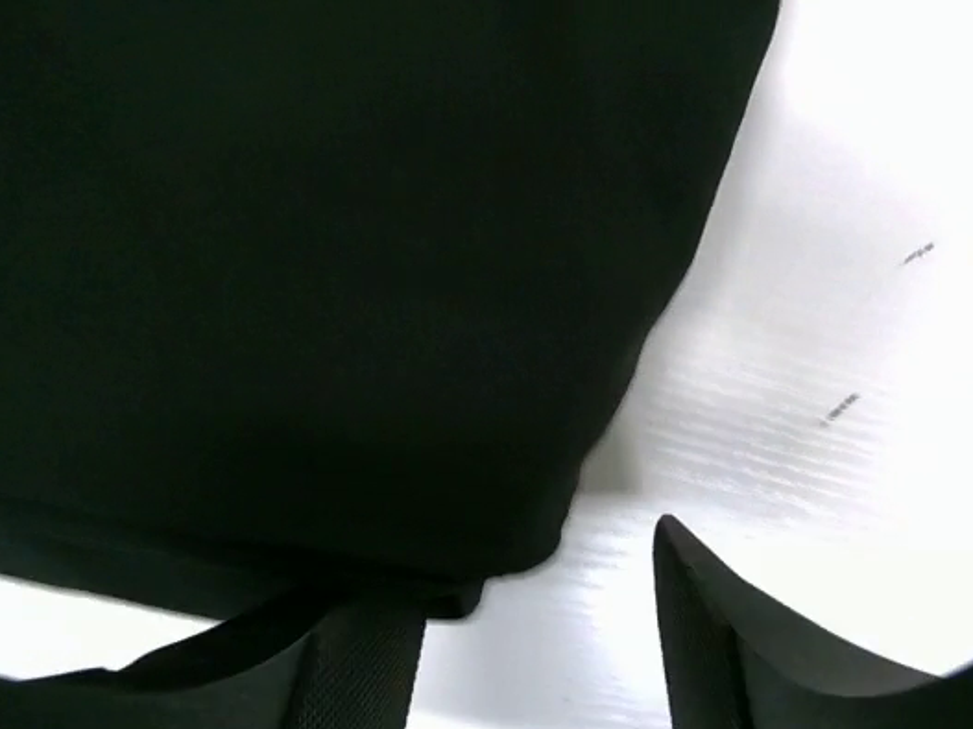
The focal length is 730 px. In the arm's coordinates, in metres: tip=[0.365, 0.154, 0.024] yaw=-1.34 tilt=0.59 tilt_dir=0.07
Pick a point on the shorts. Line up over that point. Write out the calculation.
Shorts: at (335, 242)
Spot straight below the gripper: (539, 516)
Error right in the image ≈ -0.038 m
Error up in the image ≈ 0.057 m
Image right, in the arm's axes = (cos(yaw), sin(yaw)) = (cos(-1.34), sin(-1.34)) = (0.229, -0.973)
Image up, in the arm's axes = (-sin(yaw), cos(yaw)) = (0.973, 0.229)
Move = error right * image right + error up * image up = -0.038 * (0.229, -0.973) + 0.057 * (0.973, 0.229) = (0.047, 0.050) m
Target = tip + move = (0.365, 0.154) + (0.047, 0.050) = (0.412, 0.204) m
Length of the move = sqrt(0.047^2 + 0.050^2) = 0.069 m
Lined up before moving (within 0.02 m)? 0.069 >= 0.02, so no
